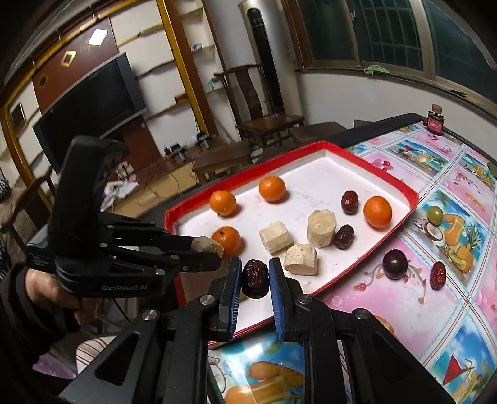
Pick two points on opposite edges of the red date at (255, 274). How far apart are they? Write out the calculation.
True size: about 2.6 cm
Edge pixels: (255, 259), (255, 299)
Size in pixels = 299 - 259 = 40 px
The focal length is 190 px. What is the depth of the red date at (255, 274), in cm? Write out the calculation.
Distance = focal length * true size / size in pixels = 190 * 2.6 / 40 = 12.3 cm
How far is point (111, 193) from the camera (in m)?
1.555
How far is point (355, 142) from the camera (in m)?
0.355
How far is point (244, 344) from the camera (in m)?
0.142
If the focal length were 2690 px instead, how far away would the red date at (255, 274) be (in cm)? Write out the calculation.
Distance = focal length * true size / size in pixels = 2690 * 2.6 / 40 = 174.8 cm
